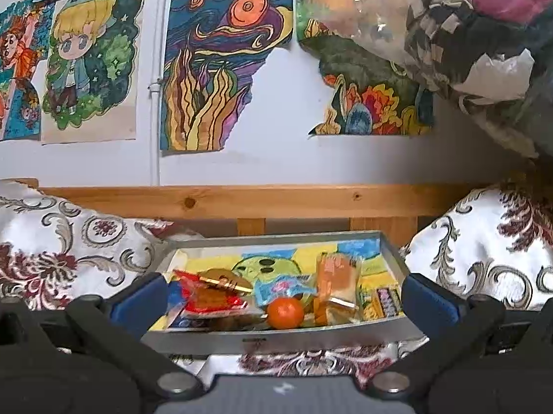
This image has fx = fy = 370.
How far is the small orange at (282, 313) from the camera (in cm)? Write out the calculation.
Physical span ≈ 3.6 cm
Edges: (267, 313), (304, 313)
Span in the image = 304 − 267 = 37 px
Depth = focal length × physical span / span in the image = 370 × 3.6 / 37 = 36.0 cm
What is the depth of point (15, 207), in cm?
44.0
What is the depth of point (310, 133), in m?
0.669
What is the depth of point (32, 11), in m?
0.685
